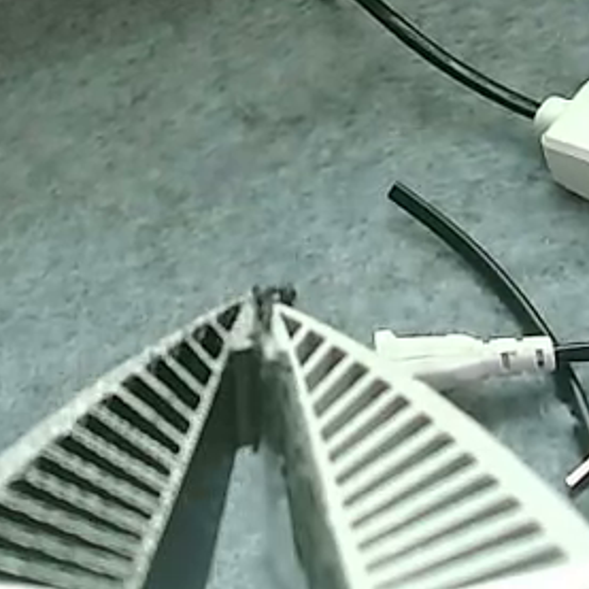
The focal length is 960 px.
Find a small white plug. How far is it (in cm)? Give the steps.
Position in the image: (443, 360)
Opposite edges: (463, 384), (465, 333)
Span in the image = √((465 - 463)² + (384 - 333)²) = 51 px
Physical span ≈ 1.1 cm
Distance = focal length × physical span / span in the image = 960 × 1.1 / 51 = 20.7 cm
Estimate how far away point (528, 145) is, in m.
0.268
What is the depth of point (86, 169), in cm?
33.0
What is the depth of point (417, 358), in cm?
21.0
